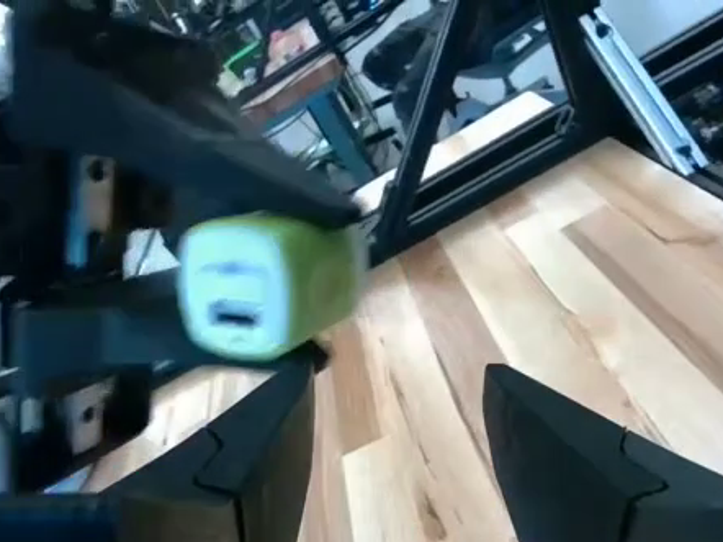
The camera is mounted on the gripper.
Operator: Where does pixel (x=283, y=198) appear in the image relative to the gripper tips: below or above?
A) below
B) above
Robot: B
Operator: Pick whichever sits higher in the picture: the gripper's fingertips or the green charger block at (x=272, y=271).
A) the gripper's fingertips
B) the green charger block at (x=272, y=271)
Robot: B
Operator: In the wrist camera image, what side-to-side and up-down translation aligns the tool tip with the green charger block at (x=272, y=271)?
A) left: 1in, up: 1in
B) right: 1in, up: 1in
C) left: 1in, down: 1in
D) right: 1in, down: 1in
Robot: A
